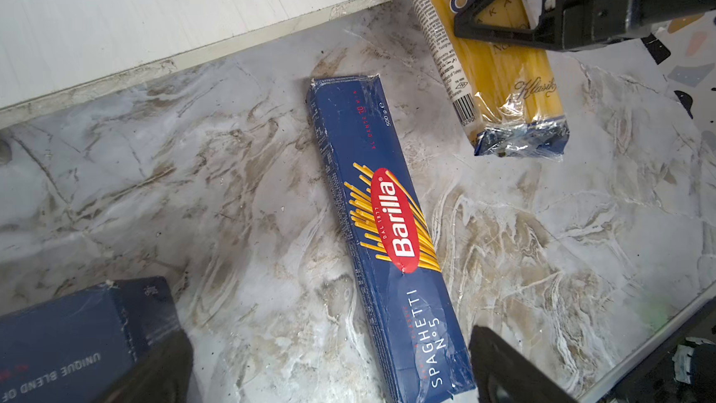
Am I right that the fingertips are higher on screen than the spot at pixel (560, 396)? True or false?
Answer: True.
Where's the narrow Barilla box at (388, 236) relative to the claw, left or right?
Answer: For the narrow Barilla box at (388, 236), it's right.
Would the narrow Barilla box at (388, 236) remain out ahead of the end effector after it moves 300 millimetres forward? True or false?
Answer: False
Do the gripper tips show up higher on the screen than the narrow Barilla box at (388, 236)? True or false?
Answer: False.
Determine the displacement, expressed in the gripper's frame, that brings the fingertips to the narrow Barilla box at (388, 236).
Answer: You'd move 45 millimetres to the right, 51 millimetres down and 123 millimetres forward.
